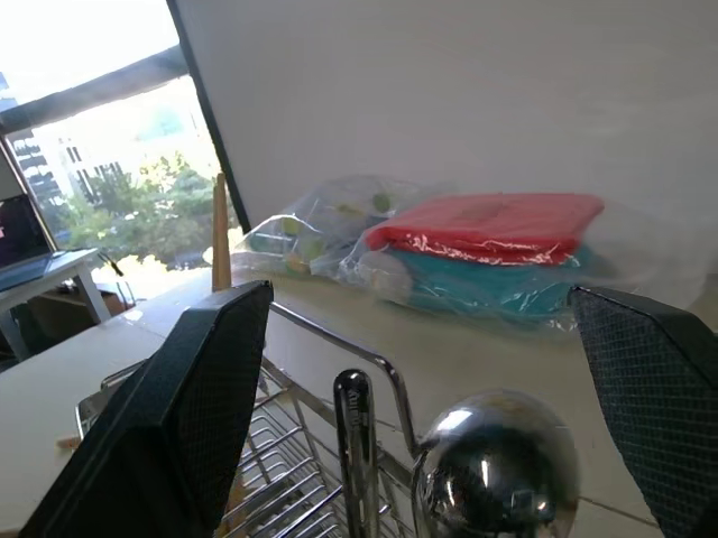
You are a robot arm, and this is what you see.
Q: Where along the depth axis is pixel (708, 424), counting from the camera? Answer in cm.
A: 6.1cm.
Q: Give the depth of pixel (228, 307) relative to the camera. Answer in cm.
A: 7.7cm.
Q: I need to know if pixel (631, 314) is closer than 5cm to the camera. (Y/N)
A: N.
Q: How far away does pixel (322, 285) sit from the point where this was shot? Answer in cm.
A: 62.3cm.
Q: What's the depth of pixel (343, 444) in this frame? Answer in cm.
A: 12.6cm.
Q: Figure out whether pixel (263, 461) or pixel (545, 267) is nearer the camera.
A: Pixel (263, 461).
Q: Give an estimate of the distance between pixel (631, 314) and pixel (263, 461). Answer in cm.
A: 31.2cm.
